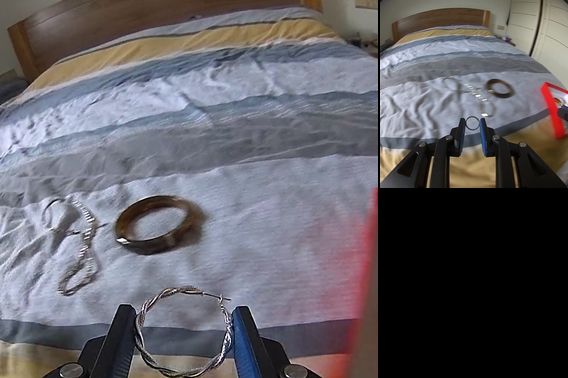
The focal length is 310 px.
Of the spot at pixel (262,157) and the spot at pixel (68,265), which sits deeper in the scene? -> The spot at pixel (262,157)
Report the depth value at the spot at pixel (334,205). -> 23.9cm
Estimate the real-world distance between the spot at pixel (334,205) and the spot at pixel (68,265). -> 24.1cm
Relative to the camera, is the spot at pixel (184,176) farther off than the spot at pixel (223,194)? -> Yes
